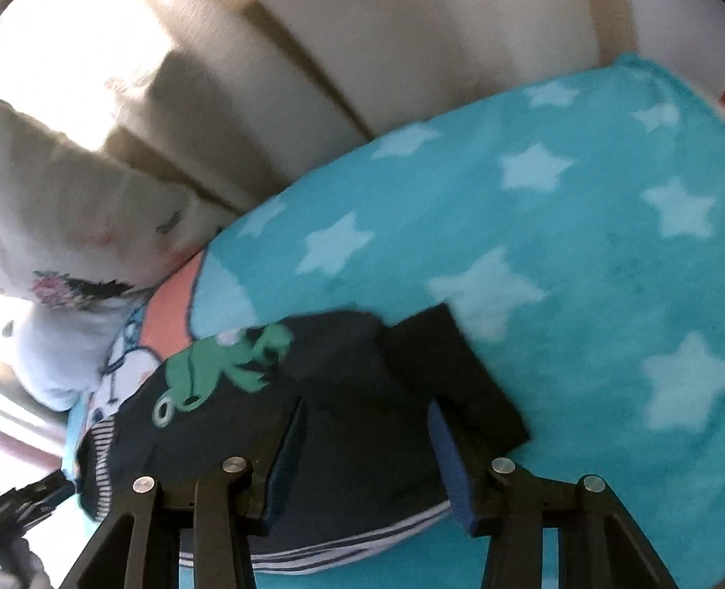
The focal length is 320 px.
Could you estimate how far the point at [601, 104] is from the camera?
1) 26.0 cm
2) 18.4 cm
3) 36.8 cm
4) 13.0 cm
2)
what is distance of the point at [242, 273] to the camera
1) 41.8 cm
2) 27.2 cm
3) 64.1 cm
2)
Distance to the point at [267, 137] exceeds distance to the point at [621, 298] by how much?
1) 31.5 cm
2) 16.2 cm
2)
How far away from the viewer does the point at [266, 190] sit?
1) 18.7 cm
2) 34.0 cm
2)
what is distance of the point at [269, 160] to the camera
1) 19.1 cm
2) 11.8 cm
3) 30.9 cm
3)
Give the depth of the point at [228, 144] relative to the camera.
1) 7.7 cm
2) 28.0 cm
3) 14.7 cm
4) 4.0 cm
2)
